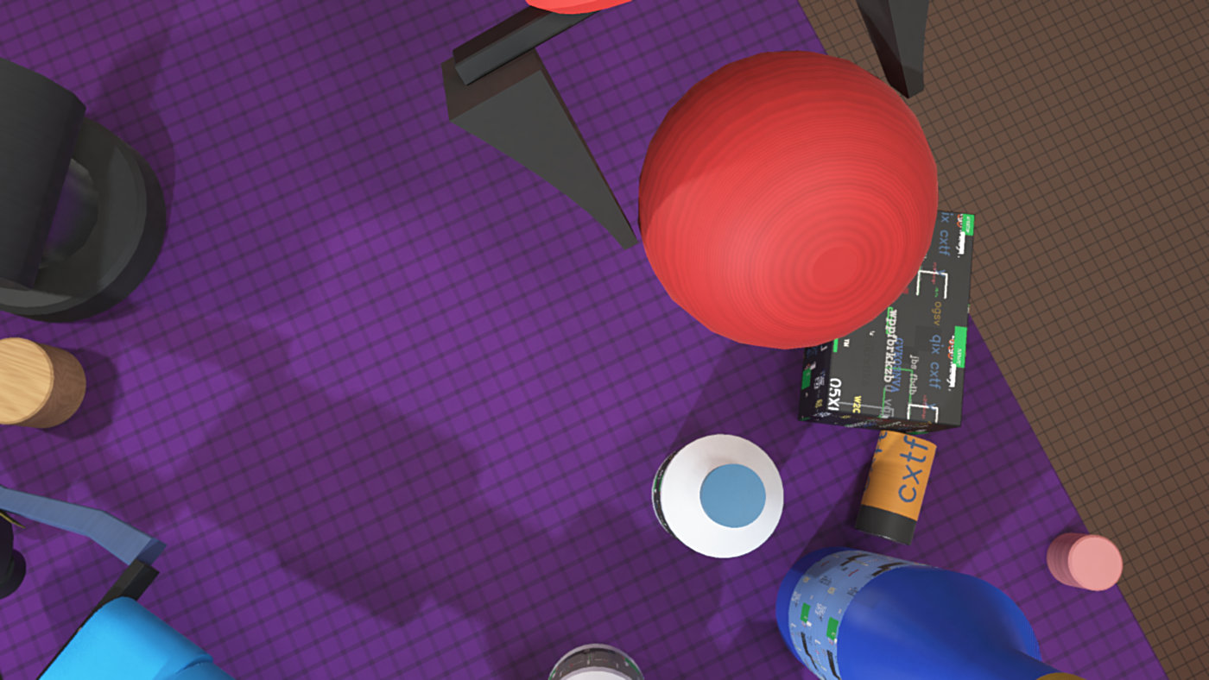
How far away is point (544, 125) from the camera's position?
23.3 cm

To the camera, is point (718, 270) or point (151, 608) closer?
point (718, 270)

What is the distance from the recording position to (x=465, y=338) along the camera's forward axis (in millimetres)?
605

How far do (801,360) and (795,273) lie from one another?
0.372 m

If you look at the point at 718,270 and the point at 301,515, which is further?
the point at 301,515

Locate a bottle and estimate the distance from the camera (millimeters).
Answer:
[718, 495], 455 millimeters

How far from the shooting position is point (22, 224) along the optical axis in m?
0.496

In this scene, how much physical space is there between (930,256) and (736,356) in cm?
13.3

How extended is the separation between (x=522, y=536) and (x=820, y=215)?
1.299 feet

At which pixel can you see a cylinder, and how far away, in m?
(1085, 561), 0.557 m

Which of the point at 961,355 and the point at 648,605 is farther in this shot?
the point at 648,605

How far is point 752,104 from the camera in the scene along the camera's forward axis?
0.239 meters

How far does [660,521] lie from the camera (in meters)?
0.581

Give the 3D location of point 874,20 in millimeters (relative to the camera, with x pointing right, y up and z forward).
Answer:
(71, 84, 255)

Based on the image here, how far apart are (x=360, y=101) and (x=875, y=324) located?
354 mm

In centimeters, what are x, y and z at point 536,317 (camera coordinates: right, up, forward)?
(-4.3, 1.4, 60.8)

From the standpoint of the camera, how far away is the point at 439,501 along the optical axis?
0.590m

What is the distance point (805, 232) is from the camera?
9.28 inches

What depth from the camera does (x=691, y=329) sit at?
607 millimetres
